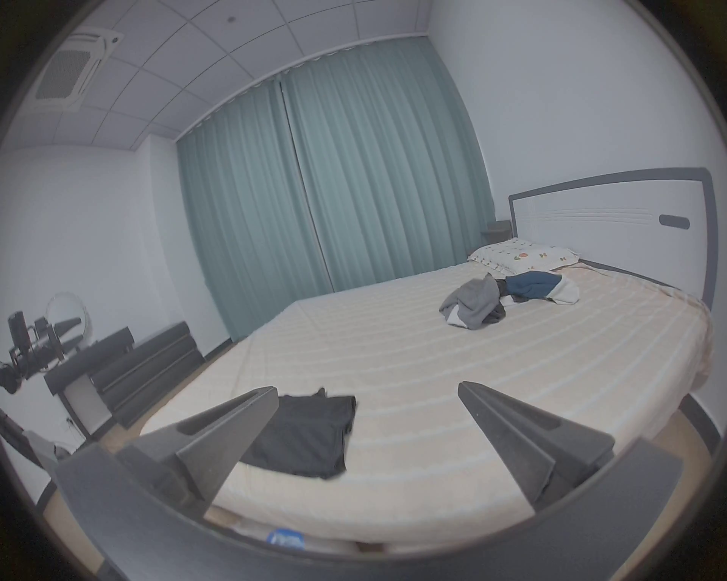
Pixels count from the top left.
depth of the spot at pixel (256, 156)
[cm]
161.5 cm
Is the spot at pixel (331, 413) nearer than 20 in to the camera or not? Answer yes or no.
Yes
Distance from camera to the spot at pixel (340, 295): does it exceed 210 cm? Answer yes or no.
No
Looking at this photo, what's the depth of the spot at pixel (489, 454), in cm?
22.3 cm
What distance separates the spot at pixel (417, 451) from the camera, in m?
0.278 m
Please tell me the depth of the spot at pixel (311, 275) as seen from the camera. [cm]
189.8 cm
